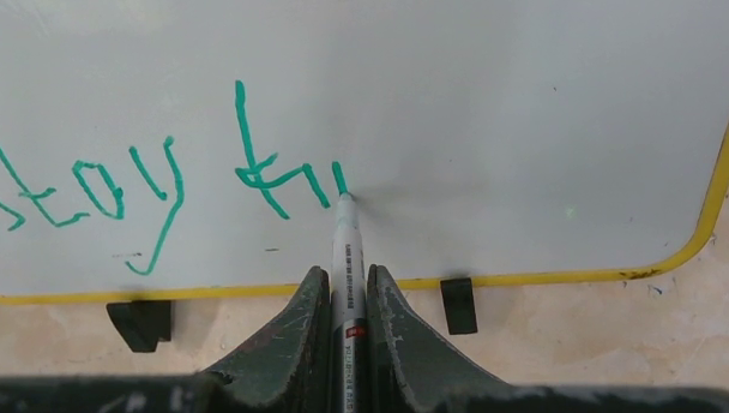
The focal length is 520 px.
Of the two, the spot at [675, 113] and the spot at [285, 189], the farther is the spot at [285, 189].
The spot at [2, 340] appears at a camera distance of 29.5 cm.
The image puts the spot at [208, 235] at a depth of 22.4 cm.
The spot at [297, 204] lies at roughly 20.8 cm from the camera.
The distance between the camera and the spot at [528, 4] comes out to 15.1 cm.
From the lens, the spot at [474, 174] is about 19.1 cm away.
